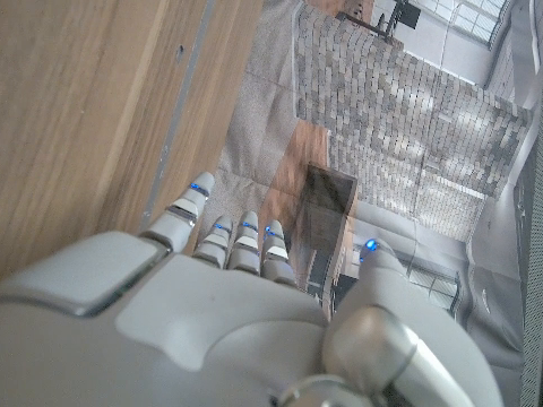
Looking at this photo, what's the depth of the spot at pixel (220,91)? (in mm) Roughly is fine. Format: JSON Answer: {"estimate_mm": 356}
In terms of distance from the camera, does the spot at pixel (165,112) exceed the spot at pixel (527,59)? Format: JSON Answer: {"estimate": false}
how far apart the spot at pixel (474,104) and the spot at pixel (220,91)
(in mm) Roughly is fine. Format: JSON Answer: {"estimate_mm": 730}
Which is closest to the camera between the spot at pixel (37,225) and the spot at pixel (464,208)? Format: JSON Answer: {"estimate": "spot at pixel (37,225)"}
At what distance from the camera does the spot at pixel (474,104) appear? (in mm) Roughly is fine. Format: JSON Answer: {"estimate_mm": 671}
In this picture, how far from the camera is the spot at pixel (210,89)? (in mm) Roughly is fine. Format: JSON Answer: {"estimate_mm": 321}
